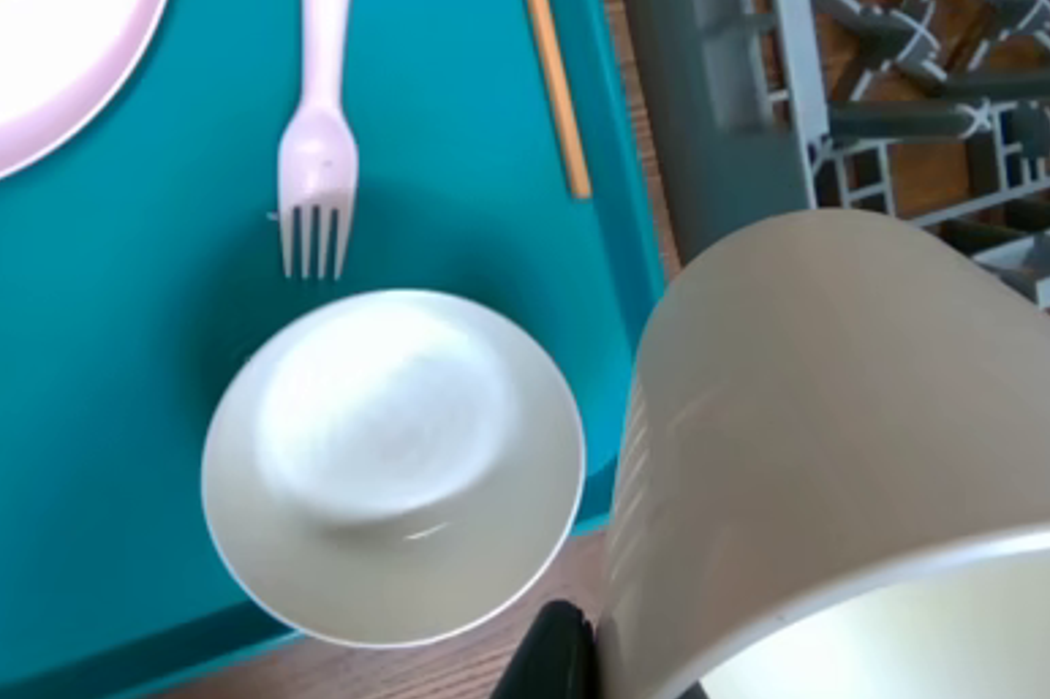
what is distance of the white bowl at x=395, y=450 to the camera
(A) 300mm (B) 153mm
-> A
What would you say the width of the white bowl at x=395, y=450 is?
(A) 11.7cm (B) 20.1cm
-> A
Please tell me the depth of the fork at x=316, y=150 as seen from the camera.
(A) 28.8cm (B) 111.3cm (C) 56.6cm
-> A
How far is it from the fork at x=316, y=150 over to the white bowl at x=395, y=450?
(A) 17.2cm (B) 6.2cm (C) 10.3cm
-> C
